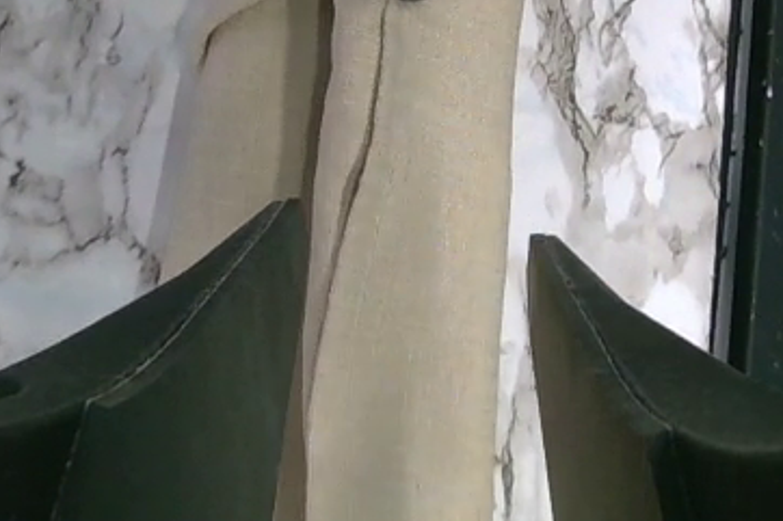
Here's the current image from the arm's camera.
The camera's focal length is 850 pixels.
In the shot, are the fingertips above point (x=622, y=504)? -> yes
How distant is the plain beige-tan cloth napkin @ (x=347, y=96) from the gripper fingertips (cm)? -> 7.0 cm
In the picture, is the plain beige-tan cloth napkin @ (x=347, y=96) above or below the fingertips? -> above
